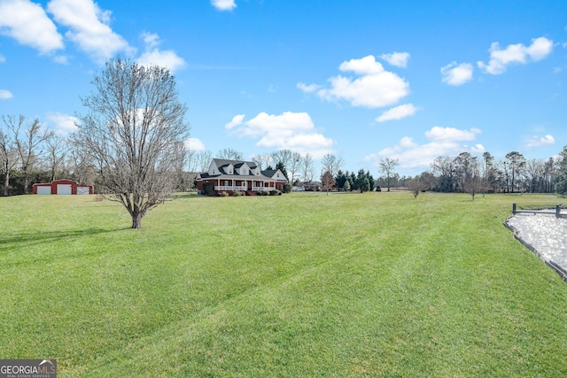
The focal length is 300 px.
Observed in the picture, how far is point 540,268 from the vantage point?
8.65 meters

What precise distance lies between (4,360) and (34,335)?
549 mm

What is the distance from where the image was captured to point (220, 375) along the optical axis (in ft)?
13.9

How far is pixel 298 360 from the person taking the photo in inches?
177

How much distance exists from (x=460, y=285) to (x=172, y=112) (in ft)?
41.3

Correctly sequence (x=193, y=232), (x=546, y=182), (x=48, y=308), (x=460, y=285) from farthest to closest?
(x=546, y=182) > (x=193, y=232) > (x=460, y=285) > (x=48, y=308)

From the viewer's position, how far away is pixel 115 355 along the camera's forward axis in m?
4.76

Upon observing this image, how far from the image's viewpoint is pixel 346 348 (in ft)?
15.6

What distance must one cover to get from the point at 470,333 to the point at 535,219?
62.1ft

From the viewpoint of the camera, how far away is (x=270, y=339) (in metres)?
4.99

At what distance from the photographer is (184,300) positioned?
21.3ft

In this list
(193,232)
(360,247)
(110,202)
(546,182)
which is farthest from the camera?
(546,182)

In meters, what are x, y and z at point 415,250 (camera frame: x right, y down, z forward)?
(4.46, 2.10, 10.03)

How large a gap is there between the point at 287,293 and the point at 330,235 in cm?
581

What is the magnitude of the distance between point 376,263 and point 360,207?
49.3 ft

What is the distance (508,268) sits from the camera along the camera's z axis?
8461 mm

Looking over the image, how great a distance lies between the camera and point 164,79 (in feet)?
43.0

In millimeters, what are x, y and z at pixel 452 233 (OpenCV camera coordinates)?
(7470, 1961, 13086)

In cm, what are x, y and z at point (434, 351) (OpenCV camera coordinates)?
(241, 259, 473)

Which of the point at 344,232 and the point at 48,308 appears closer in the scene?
the point at 48,308

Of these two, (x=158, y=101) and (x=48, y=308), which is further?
(x=158, y=101)

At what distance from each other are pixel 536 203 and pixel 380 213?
2602cm

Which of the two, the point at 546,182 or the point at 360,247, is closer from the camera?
the point at 360,247
